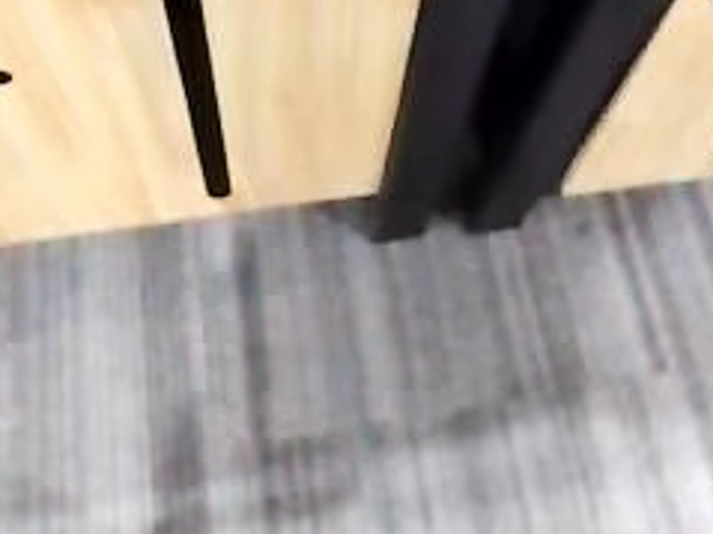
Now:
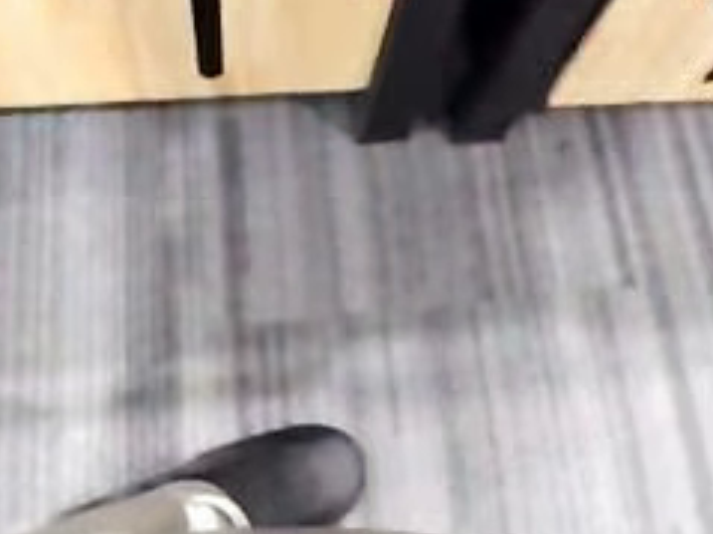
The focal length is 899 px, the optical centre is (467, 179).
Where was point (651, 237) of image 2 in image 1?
[679, 316]
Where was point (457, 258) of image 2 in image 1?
[482, 355]
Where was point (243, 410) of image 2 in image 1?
[273, 533]
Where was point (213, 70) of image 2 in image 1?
[221, 190]
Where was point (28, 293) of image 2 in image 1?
[51, 428]
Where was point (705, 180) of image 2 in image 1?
out of view
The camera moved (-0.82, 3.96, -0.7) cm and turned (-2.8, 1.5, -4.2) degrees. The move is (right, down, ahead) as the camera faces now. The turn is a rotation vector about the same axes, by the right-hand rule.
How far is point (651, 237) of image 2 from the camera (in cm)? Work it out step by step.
In image 1: (679, 316)
Lens distortion: small
Without the rotation = (679, 316) rotated by (2.8, -1.5, 4.2) degrees = (644, 285)
Disparity in y = 285 - 237 = 48 px
Pixels from centre = 285 - 179 = 106 px
Depth = (focal length * move down - pixels from centre * move ahead) / disparity = (899 * 3.96 - 106 * (-0.7)) / 48 = (3560.04 - (-74.2)) / 48 = 3634.24 / 48 = 75.7 cm
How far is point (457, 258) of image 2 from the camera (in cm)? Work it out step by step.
In image 1: (482, 355)
Lens distortion: small
Without the rotation = (482, 355) rotated by (2.8, -1.5, 4.2) degrees = (447, 310)
Disparity in y = 310 - 258 = 52 px
Pixels from centre = 310 - 179 = 131 px
Depth = (focal length * move down - pixels from centre * move ahead) / disparity = (899 * 3.96 - 131 * (-0.7)) / 52 = (3560.04 - (-91.7)) / 52 = 3651.74 / 52 = 70.2 cm
